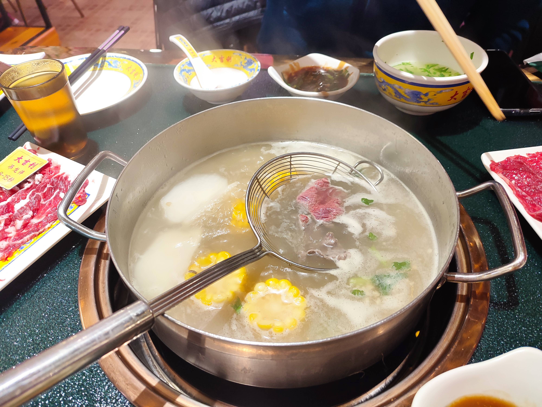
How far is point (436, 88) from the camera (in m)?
0.429
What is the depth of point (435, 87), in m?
0.429
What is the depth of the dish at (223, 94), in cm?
52.4
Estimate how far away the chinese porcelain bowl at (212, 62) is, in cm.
52.4
